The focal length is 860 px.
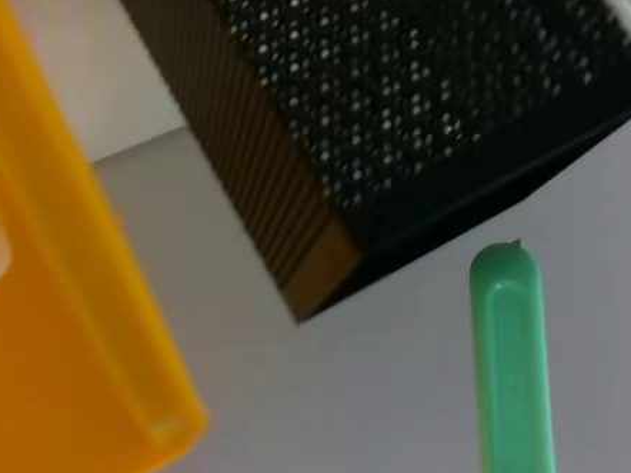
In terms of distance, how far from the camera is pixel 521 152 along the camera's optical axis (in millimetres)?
165

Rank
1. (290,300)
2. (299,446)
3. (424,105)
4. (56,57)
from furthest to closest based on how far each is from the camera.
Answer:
(299,446)
(56,57)
(290,300)
(424,105)

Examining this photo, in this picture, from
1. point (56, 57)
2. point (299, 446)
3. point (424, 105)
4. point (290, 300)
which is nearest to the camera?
point (424, 105)

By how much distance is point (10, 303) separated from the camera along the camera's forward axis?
11.84 inches

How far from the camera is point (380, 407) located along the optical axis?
14.86 inches

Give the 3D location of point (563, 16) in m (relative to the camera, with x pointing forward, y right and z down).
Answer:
(0.173, 0.049, -0.044)

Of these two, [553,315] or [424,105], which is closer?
[424,105]

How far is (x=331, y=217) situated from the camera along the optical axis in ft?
0.522

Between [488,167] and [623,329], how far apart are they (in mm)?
281

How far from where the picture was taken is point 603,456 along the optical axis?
39.3cm

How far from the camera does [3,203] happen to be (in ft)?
0.892

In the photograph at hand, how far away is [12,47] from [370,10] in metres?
0.076

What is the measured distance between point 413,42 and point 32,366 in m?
0.197

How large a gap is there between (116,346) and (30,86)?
4.1 centimetres

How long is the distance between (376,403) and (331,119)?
23.7cm

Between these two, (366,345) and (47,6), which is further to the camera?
(366,345)

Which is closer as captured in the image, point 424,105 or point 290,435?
point 424,105

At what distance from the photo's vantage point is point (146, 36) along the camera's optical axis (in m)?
0.224

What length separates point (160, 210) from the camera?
1.254 feet

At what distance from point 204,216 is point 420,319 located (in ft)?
0.353

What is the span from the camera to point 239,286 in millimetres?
379

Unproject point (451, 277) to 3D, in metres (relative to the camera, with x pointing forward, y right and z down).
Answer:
(0.401, 0.063, 0.019)

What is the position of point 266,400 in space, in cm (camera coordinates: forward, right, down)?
(36.9, -2.1, 6.9)
